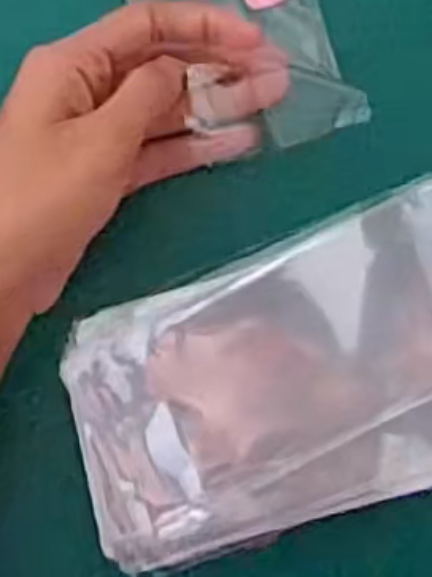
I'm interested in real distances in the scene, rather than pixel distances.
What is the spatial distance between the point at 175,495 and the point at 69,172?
4.95 inches

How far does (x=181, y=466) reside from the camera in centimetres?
34.7

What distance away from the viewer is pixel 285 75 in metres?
0.339

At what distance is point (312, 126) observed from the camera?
1.113 ft

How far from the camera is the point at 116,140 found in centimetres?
29.6

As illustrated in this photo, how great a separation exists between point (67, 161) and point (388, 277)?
0.132 meters

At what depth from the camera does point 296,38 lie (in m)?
0.349

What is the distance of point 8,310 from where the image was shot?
0.307 metres

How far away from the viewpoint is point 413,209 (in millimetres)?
342

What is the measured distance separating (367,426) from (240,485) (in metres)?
0.052

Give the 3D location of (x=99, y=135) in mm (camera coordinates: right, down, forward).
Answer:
(-37, -48, 294)

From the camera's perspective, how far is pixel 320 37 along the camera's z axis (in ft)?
1.144

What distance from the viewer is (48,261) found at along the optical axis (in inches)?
11.90

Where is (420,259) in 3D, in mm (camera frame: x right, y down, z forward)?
(76, -11, 345)

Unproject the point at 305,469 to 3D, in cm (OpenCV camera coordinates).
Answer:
(3.4, 6.7, 35.2)
